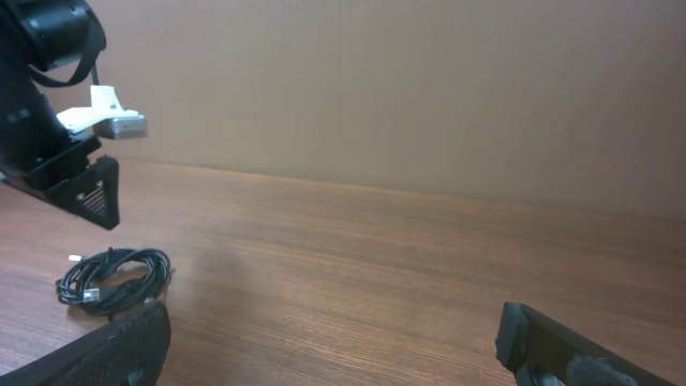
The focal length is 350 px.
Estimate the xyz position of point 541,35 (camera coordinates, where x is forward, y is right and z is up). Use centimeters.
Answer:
(49.0, 28.8, 22.3)

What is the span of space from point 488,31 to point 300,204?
39.1 cm

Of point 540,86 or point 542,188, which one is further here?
point 542,188

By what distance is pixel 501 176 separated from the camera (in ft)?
1.93

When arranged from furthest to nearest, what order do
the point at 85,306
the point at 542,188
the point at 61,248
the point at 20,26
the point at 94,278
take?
the point at 542,188, the point at 61,248, the point at 94,278, the point at 85,306, the point at 20,26

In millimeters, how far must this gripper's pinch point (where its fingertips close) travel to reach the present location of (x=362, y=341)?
253

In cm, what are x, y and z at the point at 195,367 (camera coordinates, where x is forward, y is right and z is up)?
(30.1, -12.6, -15.3)

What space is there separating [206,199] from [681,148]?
736 mm

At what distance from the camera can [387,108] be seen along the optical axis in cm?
59.7

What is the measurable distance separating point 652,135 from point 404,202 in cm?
36.8

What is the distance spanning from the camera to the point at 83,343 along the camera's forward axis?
6.7 cm

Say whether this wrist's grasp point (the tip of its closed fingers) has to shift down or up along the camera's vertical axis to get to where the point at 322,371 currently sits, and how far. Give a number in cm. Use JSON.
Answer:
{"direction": "down", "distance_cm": 11.8}

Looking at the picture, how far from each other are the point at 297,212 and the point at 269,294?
0.19 meters

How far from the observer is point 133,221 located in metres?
0.54

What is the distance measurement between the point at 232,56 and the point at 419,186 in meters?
0.42

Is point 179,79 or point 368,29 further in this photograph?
point 179,79

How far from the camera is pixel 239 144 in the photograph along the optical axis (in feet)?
2.35

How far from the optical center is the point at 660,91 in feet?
1.56

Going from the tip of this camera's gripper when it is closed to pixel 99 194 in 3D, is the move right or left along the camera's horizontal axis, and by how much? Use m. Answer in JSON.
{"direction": "left", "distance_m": 0.236}

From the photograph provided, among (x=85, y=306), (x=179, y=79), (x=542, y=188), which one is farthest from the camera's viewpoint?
(x=179, y=79)

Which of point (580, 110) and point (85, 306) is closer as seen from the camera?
point (85, 306)

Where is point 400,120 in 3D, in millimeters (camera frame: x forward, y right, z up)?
(599, 105, 124)

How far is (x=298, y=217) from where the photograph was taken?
549mm

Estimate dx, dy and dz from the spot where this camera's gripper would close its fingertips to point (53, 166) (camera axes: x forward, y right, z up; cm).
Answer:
(20.4, -24.9, 5.7)

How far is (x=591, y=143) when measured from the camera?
0.53 metres

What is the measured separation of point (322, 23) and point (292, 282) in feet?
1.38

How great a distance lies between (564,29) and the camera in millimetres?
479
